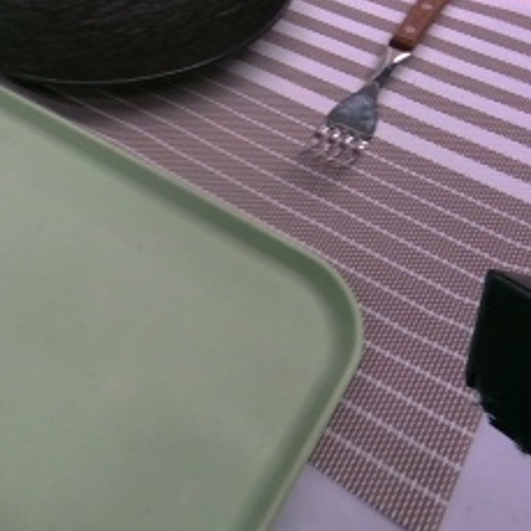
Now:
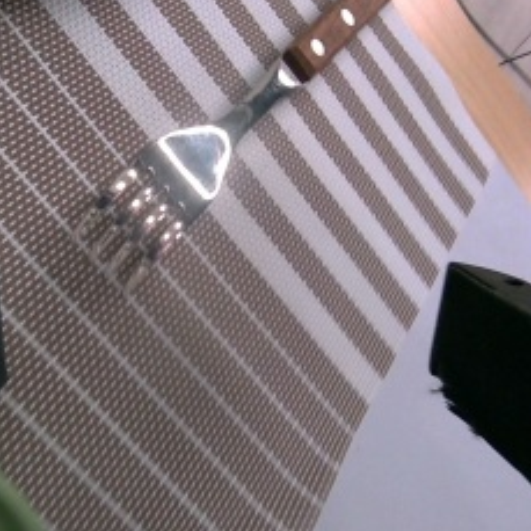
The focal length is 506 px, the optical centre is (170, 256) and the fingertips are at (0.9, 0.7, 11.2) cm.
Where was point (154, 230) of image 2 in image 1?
[345, 153]
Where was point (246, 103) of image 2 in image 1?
[374, 79]
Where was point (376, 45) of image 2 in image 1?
[462, 12]
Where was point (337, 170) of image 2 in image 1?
[462, 90]
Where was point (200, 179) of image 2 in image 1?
[363, 122]
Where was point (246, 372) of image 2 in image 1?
[438, 209]
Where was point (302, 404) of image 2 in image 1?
[492, 220]
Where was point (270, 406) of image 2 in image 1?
[465, 225]
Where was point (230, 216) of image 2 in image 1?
[391, 135]
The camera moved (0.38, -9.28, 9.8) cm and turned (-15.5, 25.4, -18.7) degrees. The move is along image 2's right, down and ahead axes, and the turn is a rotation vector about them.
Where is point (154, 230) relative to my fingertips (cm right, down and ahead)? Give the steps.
Same point in image 1: (345, 153)
Lens distortion: small
Corrected for the turn = (345, 153) rotated by (15.5, -25.4, 18.7) degrees = (168, 39)
Disparity in y = 39 - 230 = -191 px
Pixels from centre = 39 - 256 = -217 px
Depth = (focal length * move down - pixels from centre * move ahead) / disparity = (506 * (-9.28) - (-217) * 9.8) / (-191) = (-4695.68 - (-2126.6)) / (-191) = -2569.08 / (-191) = 13.5 cm
Right of the camera = (x - centre x) * depth / focal length = (154 - 170) * 13.5 / 506 = -0.4 cm
Down from the camera = (y - centre y) * depth / focal length = (230 - 256) * 13.5 / 506 = -0.7 cm
From the fingertips = (right, down, depth) - fingertips = (-0.4, -0.7, 13.5) - (0.9, 0.7, 11.2) = (-1.3, -1.4, 2.3) cm
Between the fingers? no
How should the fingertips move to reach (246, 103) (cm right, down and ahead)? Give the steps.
Same point in image 1: (374, 79)
Lens distortion: small
Corrected for the turn = (374, 79) rotated by (15.5, -25.4, 18.7) degrees = (220, -22)
Disparity in y = -22 - 103 = -125 px
Pixels from centre = -22 - 256 = -278 px
Depth = (focal length * move down - pixels from centre * move ahead) / disparity = (506 * (-9.28) - (-278) * 9.8) / (-125) = (-4695.68 - (-2724.4)) / (-125) = -1971.28 / (-125) = 15.8 cm
Right of the camera = (x - centre x) * depth / focal length = (246 - 170) * 15.8 / 506 = 2.4 cm
Down from the camera = (y - centre y) * depth / focal length = (103 - 256) * 15.8 / 506 = -4.8 cm
From the fingertips = (right, down, depth) - fingertips = (2.4, -4.8, 15.8) - (0.9, 0.7, 11.2) = (1.5, -5.5, 4.6) cm
Between the fingers? no
